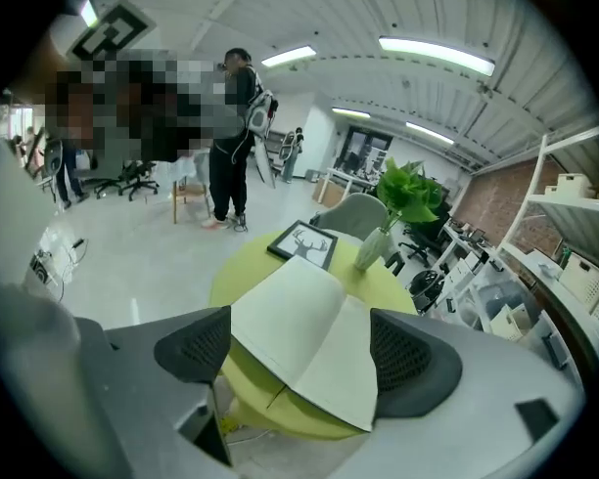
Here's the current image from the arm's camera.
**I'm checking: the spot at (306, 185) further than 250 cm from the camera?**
yes

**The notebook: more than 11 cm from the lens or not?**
yes

